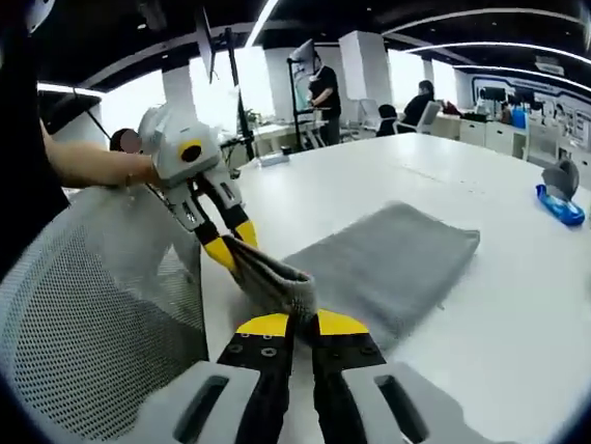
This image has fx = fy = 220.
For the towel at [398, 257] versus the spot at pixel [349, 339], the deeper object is the towel at [398, 257].
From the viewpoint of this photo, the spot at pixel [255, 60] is 3.6 m away.
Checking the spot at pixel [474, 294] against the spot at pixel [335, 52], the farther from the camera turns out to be the spot at pixel [335, 52].
